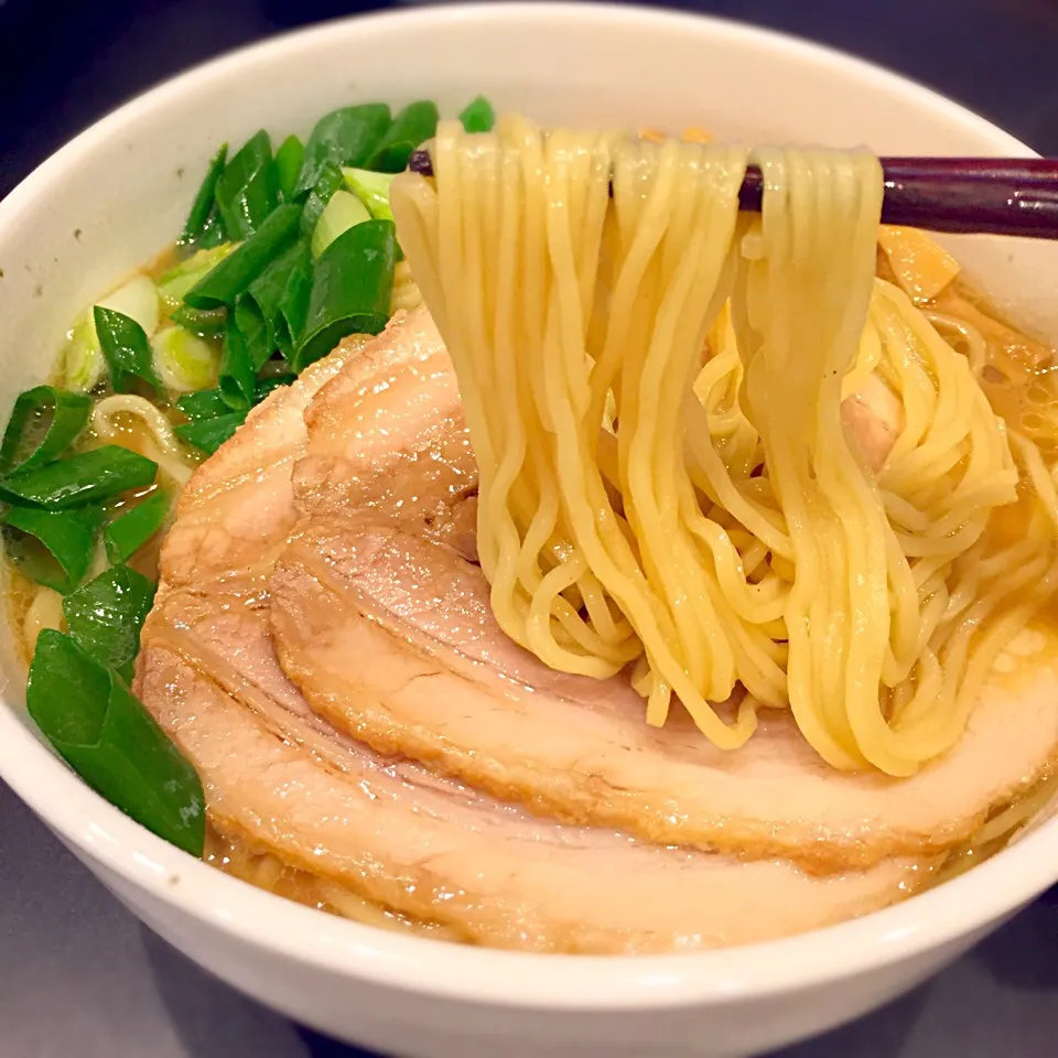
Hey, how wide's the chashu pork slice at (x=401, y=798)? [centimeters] I'd put it at 7.6 cm.
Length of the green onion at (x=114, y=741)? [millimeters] That's around 36 mm.
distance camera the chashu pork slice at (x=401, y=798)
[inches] Roughly 8.9 in.
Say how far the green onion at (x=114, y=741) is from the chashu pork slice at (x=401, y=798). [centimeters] roughly 4.1 cm
